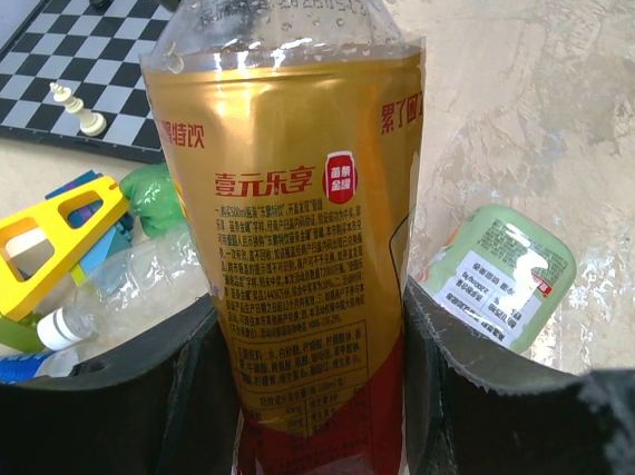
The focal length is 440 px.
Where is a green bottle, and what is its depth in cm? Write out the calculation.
Location: (502, 274)
Endpoints: (450, 239), (554, 309)
Apparent size = sqrt((554 - 450)^2 + (309 - 239)^2) = 125 px
Real size ≈ 7.6 cm
Depth = focal length * real size / apparent size = 440 * 7.6 / 125 = 26.8 cm
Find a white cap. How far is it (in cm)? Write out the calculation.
Location: (55, 335)
Endpoints: (45, 317), (66, 346)
Apparent size = sqrt((66 - 45)^2 + (346 - 317)^2) = 36 px
Real size ≈ 2.8 cm
Depth = focal length * real size / apparent size = 440 * 2.8 / 36 = 34.2 cm
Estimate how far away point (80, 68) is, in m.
0.50
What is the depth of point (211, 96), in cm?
7.5
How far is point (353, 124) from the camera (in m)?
0.08
